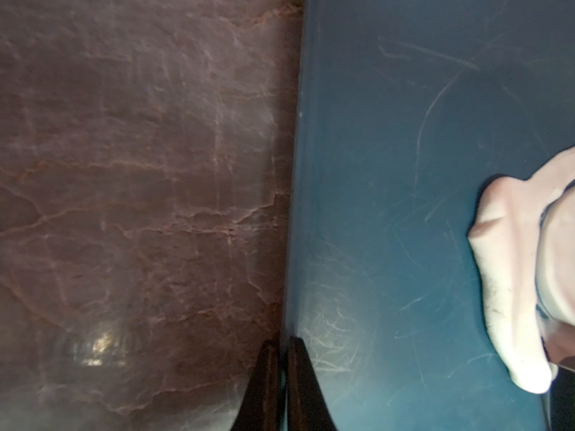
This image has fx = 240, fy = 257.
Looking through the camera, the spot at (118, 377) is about 8.5 cm away.
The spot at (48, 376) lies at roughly 7.9 cm from the camera.
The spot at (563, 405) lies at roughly 13.1 cm from the camera.
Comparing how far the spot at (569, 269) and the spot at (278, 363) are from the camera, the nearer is the spot at (278, 363).
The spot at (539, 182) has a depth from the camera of 11.8 cm.
